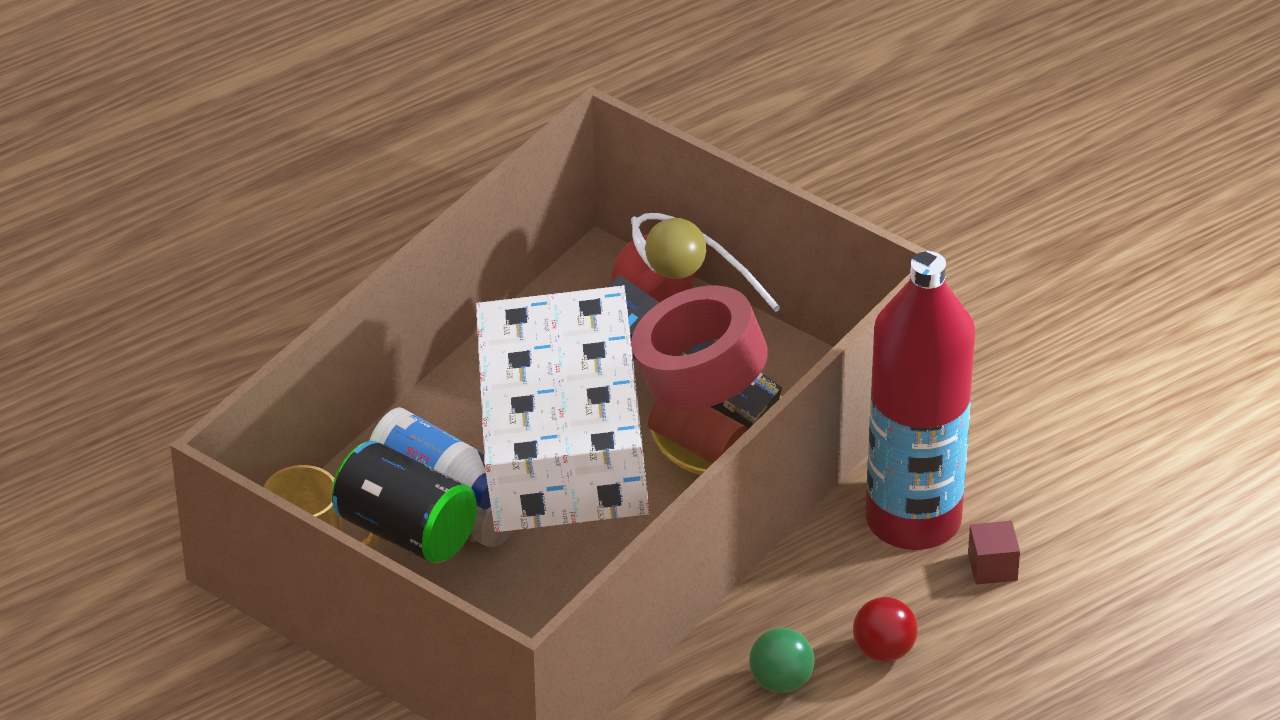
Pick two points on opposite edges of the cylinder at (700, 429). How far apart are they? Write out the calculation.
Physical size ≈ 8.2 cm
Edge pixels: (655, 404), (730, 446)
Size in pixels = sqrt((730 - 655)^2 + (446 - 404)^2) = 86 px
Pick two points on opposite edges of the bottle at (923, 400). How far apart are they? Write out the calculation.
Physical size ≈ 8.6 cm
Edge pixels: (871, 397), (969, 403)
Size in pixels = sqrt((969 - 871)^2 + (403 - 397)^2) = 98 px
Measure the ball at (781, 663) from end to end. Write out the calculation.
Physical size ≈ 5.5 cm
Edge pixels: (781, 628), (781, 692)
Size in pixels = 692 - 628 = 64 px
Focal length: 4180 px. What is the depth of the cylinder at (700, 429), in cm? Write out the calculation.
Depth = focal length * physical size / size in pixels = 4180 * 8.2 / 86 = 398.6 cm
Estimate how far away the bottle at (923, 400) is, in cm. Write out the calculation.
Depth = focal length * physical size / size in pixels = 4180 * 8.6 / 98 = 366.8 cm
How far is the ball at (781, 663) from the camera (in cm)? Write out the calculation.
Depth = focal length * physical size / size in pixels = 4180 * 5.5 / 64 = 359.2 cm
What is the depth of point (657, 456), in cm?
384.7
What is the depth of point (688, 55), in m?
4.26
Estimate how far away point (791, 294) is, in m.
3.94
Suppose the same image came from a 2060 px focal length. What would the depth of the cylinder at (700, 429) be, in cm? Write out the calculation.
Depth = focal length * physical size / size in pixels = 2060 * 8.2 / 86 = 196.4 cm
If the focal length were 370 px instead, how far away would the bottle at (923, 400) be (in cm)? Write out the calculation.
Depth = focal length * physical size / size in pixels = 370 * 8.6 / 98 = 32.5 cm
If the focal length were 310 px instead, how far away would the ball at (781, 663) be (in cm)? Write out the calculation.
Depth = focal length * physical size / size in pixels = 310 * 5.5 / 64 = 26.6 cm
